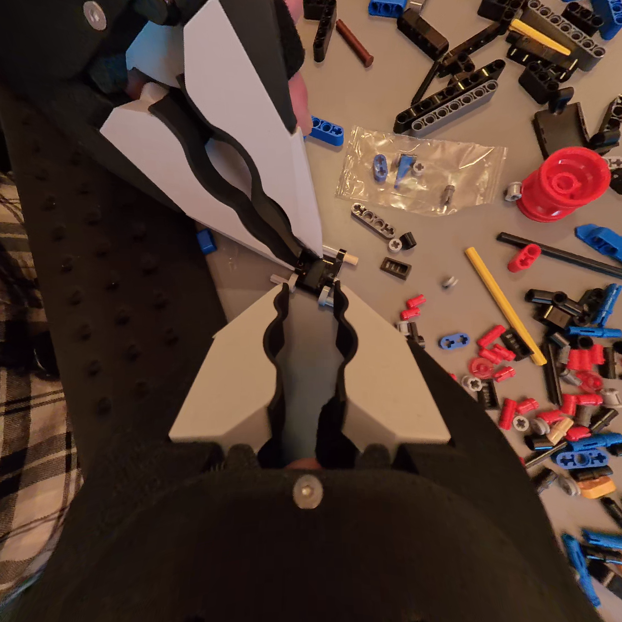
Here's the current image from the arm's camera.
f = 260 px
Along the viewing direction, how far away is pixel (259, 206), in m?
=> Depth: 0.158 m.
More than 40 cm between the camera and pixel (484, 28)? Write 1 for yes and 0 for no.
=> 0
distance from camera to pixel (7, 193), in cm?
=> I'd estimate 18.6 cm.
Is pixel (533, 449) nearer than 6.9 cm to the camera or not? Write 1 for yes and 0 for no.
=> 0
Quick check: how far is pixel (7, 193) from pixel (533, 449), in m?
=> My estimate is 0.366 m.
